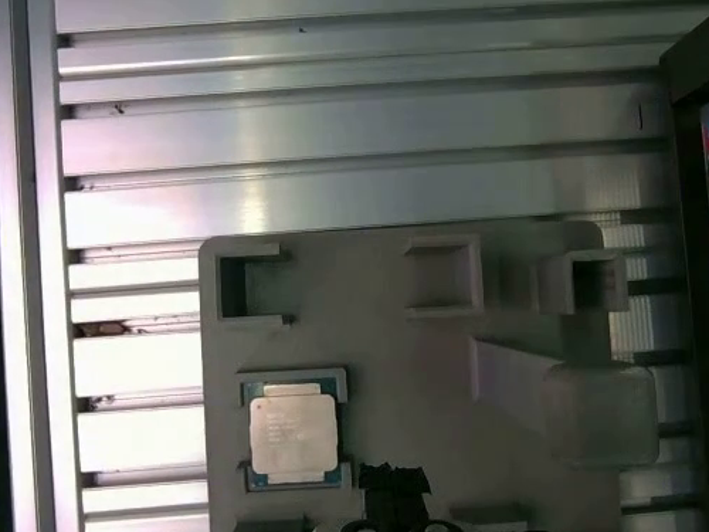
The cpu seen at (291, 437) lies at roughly 28 centimeters from the camera.
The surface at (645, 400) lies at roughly 16 centimeters from the camera.
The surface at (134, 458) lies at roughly 30 centimeters from the camera.
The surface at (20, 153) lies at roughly 31 centimeters from the camera.
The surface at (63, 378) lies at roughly 30 centimeters from the camera.
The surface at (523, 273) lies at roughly 30 centimeters from the camera.
